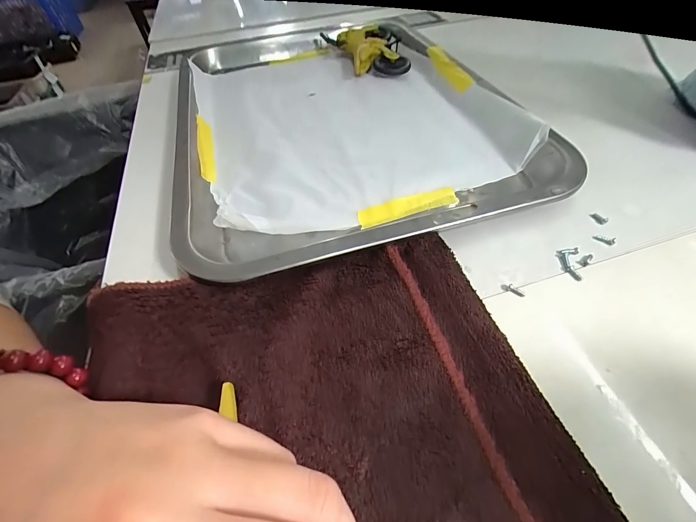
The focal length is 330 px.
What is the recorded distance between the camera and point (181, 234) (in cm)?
18.6

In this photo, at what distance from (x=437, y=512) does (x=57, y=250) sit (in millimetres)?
815

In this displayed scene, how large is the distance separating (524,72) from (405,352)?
0.375 metres

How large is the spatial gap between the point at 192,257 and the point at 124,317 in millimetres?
42

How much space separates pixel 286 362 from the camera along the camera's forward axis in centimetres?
14.6

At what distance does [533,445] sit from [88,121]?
0.738m

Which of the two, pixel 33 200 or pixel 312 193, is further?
pixel 33 200

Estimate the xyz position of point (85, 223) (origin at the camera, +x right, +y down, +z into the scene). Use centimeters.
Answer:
(-53.8, -7.6, 66.7)

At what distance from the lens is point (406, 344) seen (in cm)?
15.3

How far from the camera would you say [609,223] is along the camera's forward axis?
0.203 metres

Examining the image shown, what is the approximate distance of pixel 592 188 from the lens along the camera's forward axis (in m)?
0.216

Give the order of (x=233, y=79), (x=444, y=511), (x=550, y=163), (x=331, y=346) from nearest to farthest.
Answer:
(x=444, y=511) < (x=331, y=346) < (x=550, y=163) < (x=233, y=79)

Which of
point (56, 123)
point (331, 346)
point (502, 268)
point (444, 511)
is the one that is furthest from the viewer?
point (56, 123)

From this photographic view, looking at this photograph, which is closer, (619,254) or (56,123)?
(619,254)

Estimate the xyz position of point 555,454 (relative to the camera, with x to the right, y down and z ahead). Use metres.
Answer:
(0.078, 0.072, 0.122)

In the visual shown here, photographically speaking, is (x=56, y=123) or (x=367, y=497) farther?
(x=56, y=123)

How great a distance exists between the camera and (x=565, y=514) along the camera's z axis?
0.371ft

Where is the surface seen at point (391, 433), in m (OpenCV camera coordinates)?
(0.018, 0.069, 0.131)

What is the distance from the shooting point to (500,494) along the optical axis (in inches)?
4.56

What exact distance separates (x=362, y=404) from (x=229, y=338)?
6.9cm

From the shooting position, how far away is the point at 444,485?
0.388ft

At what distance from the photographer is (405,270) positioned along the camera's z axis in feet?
0.560

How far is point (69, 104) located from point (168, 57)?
29.1 centimetres
